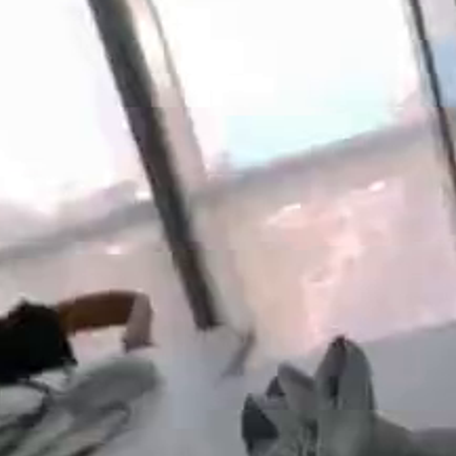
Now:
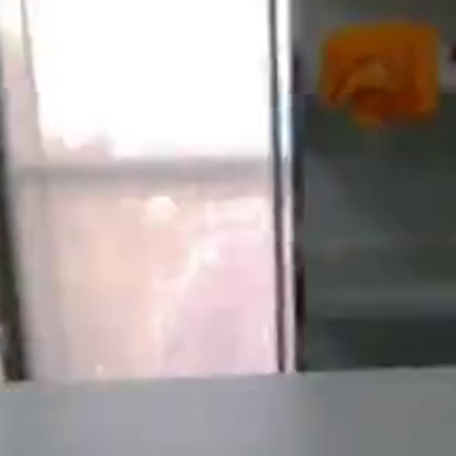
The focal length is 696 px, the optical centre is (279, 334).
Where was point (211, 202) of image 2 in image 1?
[379, 178]
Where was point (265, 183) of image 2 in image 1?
[434, 143]
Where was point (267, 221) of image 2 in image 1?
[443, 182]
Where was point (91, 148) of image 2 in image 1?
[254, 156]
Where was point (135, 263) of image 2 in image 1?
[318, 255]
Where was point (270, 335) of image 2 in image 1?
out of view
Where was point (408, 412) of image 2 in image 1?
out of view
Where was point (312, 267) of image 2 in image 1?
out of view
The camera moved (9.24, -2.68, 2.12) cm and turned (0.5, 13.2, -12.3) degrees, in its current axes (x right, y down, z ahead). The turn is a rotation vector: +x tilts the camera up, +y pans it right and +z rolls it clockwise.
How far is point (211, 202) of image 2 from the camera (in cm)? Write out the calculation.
Match in image 1: (379, 178)
Lens distortion: small
With the camera's turn undone = (379, 178) rotated by (-0.5, -13.2, 12.3) degrees = (249, 194)
Parallax in x = 249 − 211 = 38 px
Pixels from centre = 249 − 279 = -30 px
Depth = (focal length × move right − pixels from centre × move ahead) / parallax = (696 × 9.24 − (-30) × 2.12) / 38 = (6431.04 − (-63.6)) / 38 = 6494.64 / 38 = 170.9 cm
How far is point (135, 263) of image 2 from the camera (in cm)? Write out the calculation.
Match in image 1: (318, 255)
Lens distortion: small
With the camera's turn undone = (318, 255) rotated by (-0.5, -13.2, 12.3) degrees = (173, 253)
Parallax in x = 173 − 135 = 38 px
Pixels from centre = 173 − 279 = -106 px
Depth = (focal length × move right − pixels from centre × move ahead) / parallax = (696 × 9.24 − (-106) × 2.12) / 38 = (6431.04 − (-224.72)) / 38 = 6655.76 / 38 = 175.2 cm
